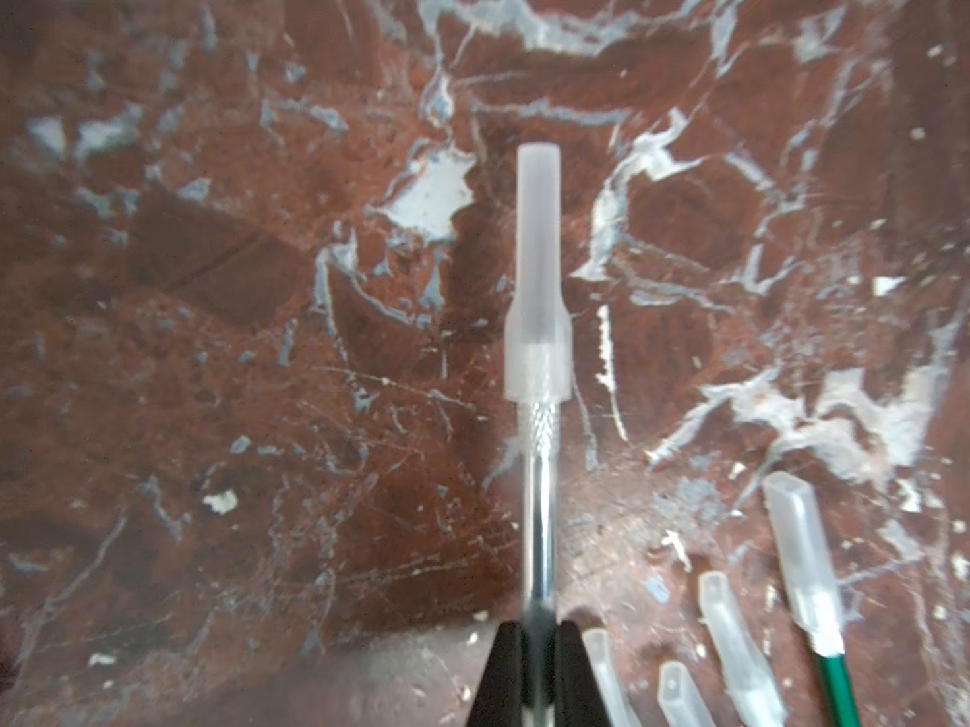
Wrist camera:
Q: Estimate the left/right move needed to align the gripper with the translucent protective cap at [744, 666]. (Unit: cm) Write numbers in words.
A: Five centimetres right
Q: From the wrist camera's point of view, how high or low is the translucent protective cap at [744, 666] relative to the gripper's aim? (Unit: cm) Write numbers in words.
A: Two centimetres down
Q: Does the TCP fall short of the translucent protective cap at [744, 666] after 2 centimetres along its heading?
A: No
